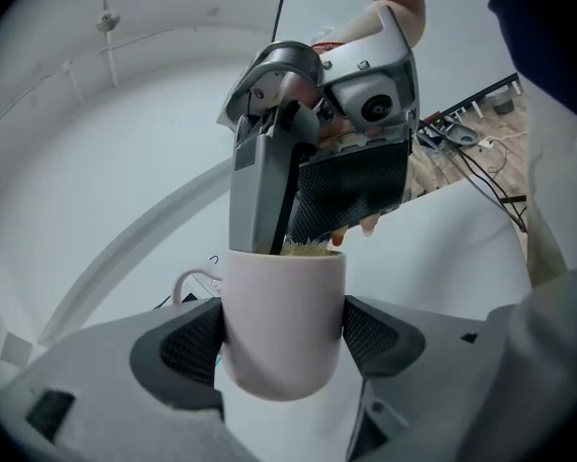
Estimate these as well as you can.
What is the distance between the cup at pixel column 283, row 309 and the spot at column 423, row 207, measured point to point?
Approximately 407 millimetres.

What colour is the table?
The table is white.

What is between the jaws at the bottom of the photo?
a pale pink mug

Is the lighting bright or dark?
fairly bright, with dark corners

